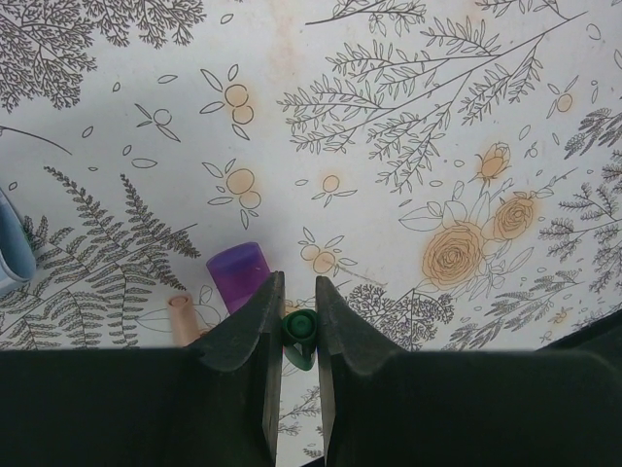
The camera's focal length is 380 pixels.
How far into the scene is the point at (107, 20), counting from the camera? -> 13.8 centimeters.
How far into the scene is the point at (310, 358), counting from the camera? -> 13.0 centimeters.
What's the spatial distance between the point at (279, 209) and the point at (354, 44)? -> 7.9 centimeters.
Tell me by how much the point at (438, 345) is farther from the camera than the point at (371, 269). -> 3.5 centimeters.
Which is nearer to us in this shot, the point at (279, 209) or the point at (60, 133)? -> The point at (60, 133).
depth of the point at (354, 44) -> 16.1 centimeters.
